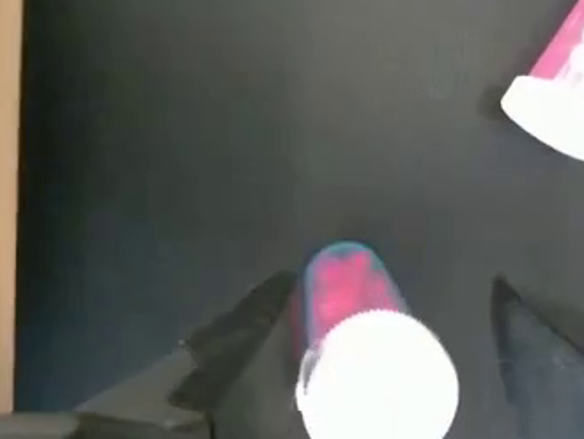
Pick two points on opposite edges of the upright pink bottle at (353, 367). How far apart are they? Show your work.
Actual size ≈ 2.5 cm
Endpoints: (297, 410), (418, 320)
Apparent size = √((418 − 297)² + (410 − 320)²) = 151 px
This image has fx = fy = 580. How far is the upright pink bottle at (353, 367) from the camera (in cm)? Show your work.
Distance from the camera = focal length × actual size ÷ apparent size = 580 × 2.5 ÷ 151 = 9.6 cm
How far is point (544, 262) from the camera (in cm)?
16.1
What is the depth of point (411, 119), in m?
0.151
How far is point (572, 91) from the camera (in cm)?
13.1
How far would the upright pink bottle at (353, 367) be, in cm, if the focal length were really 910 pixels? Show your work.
Distance from the camera = focal length × actual size ÷ apparent size = 910 × 2.5 ÷ 151 = 15.1 cm
